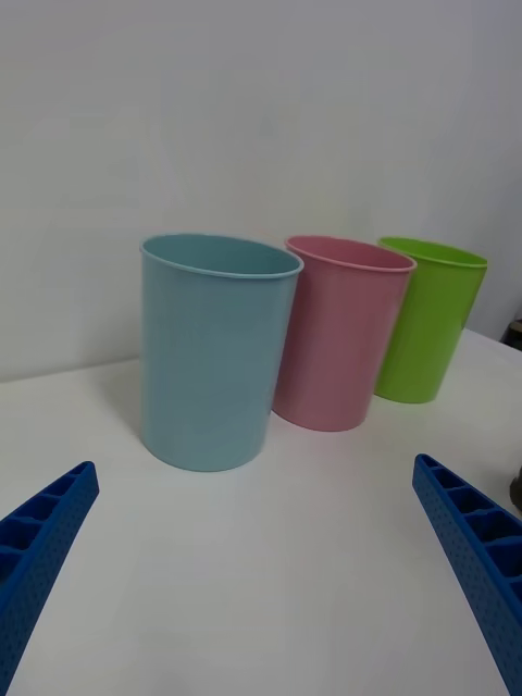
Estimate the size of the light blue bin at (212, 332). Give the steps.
Physical size ≈ 25.7 cm
Opposite edges: (221, 236), (221, 469)
Apparent size = 469 - 236 = 233 px
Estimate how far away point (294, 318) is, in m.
0.499
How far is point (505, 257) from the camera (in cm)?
113.7
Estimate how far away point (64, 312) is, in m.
0.525
